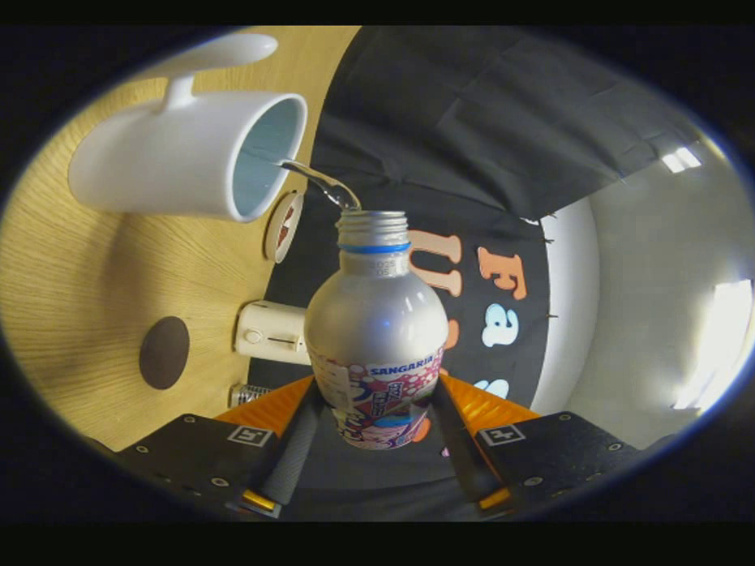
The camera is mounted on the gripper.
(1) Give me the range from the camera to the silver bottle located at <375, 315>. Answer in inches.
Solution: 3.8
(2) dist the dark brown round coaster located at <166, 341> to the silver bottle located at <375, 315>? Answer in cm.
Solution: 21.2
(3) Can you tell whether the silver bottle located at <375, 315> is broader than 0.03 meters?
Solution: yes
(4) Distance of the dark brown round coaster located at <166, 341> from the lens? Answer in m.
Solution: 0.183
